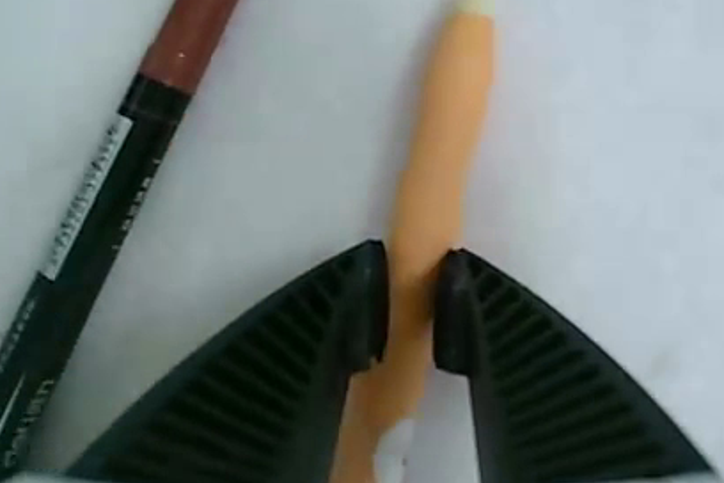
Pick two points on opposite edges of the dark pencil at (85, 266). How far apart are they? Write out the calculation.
Actual size ~ 1.1 cm
Edges: (50, 249), (106, 276)
Apparent size = sqrt((106 - 50)**2 + (276 - 249)**2) = 62 px
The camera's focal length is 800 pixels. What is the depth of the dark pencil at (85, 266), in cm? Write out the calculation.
Distance from the camera = focal length * actual size / apparent size = 800 * 1.1 / 62 = 14.2 cm
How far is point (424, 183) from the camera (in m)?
0.14
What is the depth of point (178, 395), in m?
0.10
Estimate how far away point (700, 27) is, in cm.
14.9
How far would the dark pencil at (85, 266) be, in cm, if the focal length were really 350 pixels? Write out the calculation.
Distance from the camera = focal length * actual size / apparent size = 350 * 1.1 / 62 = 6.2 cm
